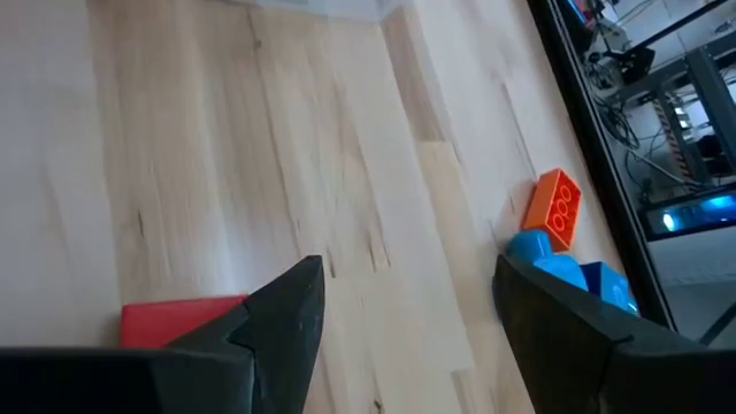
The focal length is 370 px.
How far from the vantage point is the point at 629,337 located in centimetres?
6.1

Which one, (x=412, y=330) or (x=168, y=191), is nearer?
(x=168, y=191)

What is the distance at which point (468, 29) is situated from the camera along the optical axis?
335 mm

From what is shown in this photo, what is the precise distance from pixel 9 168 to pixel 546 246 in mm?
284

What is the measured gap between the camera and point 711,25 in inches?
98.19

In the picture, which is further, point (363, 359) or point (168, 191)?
point (363, 359)

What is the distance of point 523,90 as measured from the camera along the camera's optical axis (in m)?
0.36

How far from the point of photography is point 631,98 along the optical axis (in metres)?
2.72

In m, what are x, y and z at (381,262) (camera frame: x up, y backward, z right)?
(-0.031, -0.216, 0.004)

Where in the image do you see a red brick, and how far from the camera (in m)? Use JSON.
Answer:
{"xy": [182, 322], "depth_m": 0.130}

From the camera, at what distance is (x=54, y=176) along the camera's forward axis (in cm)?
14.6

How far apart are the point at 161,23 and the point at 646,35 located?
3.54m

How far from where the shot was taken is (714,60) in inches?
91.23

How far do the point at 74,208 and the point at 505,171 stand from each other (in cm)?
27.7

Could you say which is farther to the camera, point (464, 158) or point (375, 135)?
point (464, 158)

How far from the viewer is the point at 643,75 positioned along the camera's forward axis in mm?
2745

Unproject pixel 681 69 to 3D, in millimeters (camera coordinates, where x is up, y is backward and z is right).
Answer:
(929, -2464, 2040)

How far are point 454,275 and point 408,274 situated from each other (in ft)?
0.12
